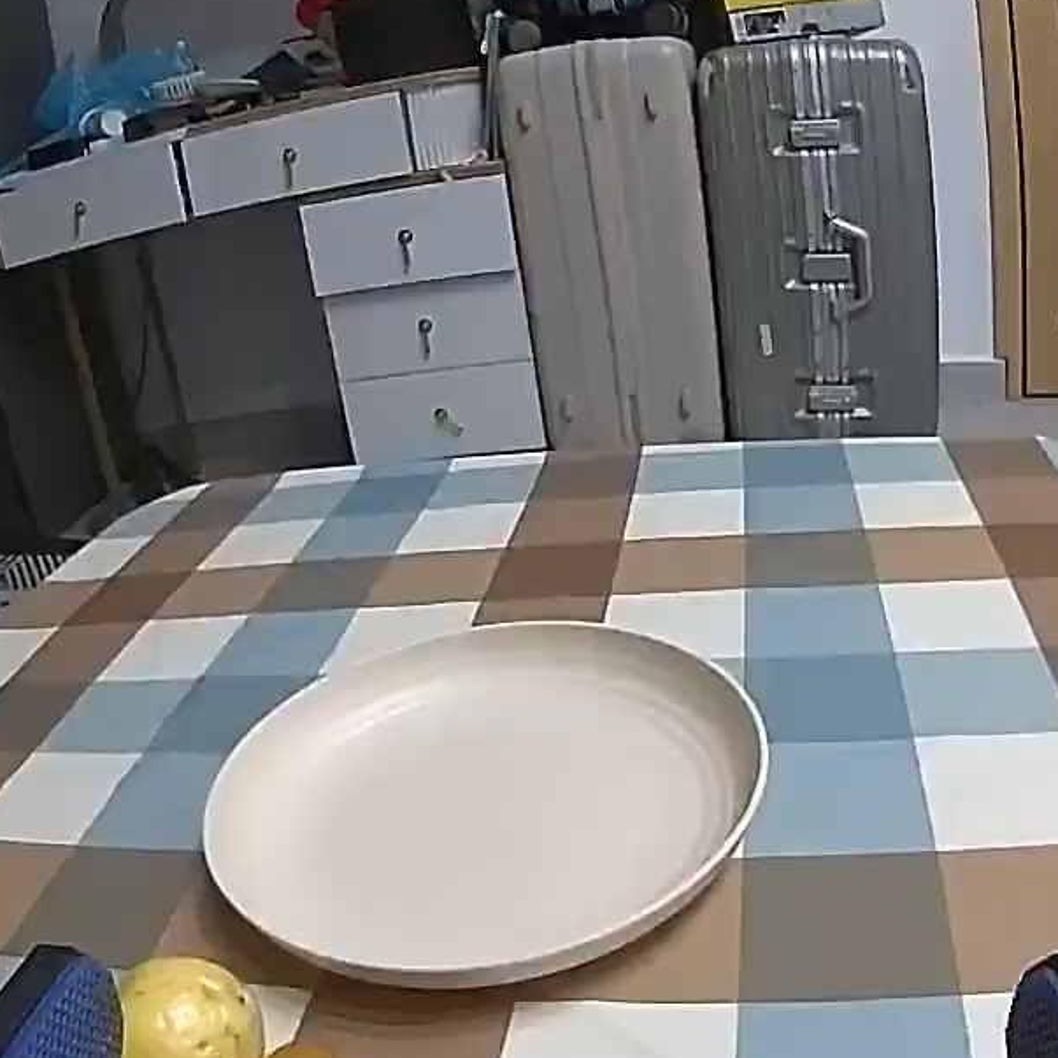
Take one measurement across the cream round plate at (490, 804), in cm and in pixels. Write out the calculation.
Physical size ≈ 18.9 cm
Opposite edges: (219, 884), (762, 729)
Apparent size = sqrt((762 - 219)^2 + (884 - 729)^2) = 565 px
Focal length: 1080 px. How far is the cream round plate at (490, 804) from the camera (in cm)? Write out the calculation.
Depth = focal length * physical size / apparent size = 1080 * 18.9 / 565 = 36.1 cm
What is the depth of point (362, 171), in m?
1.69
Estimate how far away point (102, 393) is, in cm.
217.5
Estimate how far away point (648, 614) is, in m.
0.49
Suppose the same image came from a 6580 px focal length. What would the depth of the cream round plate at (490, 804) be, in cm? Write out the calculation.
Depth = focal length * physical size / apparent size = 6580 * 18.9 / 565 = 220.1 cm
